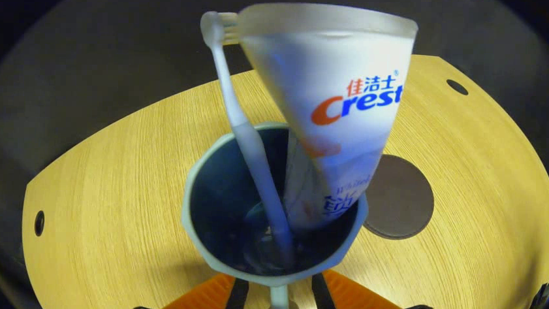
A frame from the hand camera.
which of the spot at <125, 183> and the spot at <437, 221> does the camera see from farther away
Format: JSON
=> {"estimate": "spot at <125, 183>"}
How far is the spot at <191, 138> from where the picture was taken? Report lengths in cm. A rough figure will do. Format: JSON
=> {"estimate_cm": 27}
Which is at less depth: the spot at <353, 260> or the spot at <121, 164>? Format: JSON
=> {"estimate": "spot at <353, 260>"}
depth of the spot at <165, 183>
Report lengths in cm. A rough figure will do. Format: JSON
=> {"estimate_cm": 24}
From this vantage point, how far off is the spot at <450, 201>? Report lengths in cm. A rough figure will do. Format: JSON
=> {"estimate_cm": 20}
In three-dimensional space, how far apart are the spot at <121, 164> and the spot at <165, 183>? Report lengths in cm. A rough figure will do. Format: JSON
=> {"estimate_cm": 10}
